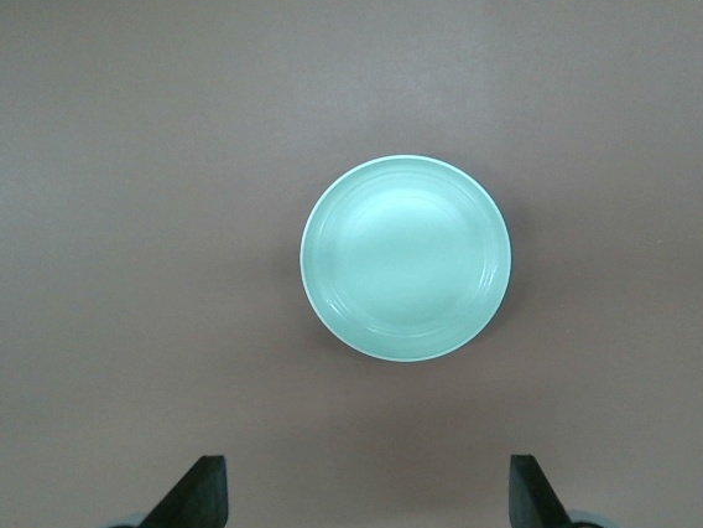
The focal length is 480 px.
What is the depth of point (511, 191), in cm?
45.8
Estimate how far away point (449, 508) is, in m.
0.54
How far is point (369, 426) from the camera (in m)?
0.52
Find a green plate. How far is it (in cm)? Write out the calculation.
Location: (405, 253)
Edge pixels: (301, 258), (510, 258)
Apparent size = 510 - 301 = 209 px
Actual size ~ 19.6 cm
Distance = focal length * actual size / apparent size = 480 * 19.6 / 209 = 45.0 cm
